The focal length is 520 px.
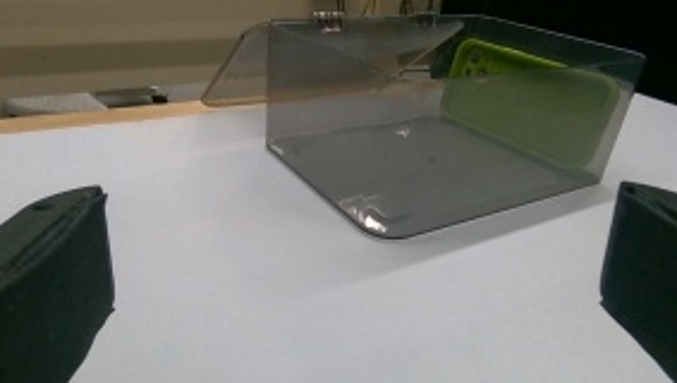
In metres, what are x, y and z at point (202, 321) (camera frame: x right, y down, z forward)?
(-0.062, 0.059, 0.232)

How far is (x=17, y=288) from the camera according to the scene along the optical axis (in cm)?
6.2

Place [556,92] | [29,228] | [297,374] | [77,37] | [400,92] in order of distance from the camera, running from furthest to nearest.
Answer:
1. [77,37]
2. [556,92]
3. [400,92]
4. [297,374]
5. [29,228]

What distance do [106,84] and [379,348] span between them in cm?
138.0

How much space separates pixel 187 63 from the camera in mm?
1487

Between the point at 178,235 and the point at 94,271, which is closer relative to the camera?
the point at 94,271

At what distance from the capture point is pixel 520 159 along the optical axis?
0.338 meters

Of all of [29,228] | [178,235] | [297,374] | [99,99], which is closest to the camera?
[29,228]

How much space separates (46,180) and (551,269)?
0.317 m

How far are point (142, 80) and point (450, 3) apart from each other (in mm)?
973

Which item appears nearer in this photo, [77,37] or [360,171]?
[360,171]

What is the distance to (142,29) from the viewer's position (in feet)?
4.470

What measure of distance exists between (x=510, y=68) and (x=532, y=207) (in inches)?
5.74

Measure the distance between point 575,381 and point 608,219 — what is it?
6.77 inches

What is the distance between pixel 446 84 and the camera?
272mm

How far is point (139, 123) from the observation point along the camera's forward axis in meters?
0.430

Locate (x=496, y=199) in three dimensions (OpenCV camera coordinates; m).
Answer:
(0.102, 0.005, 0.345)

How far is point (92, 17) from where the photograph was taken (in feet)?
4.187

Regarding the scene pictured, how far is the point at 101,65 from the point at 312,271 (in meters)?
1.308

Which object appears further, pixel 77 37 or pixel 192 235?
pixel 77 37

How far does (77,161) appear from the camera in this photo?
1.172ft

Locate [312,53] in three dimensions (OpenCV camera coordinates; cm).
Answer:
(-1.7, -8.6, 32.0)

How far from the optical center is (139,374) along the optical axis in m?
0.202
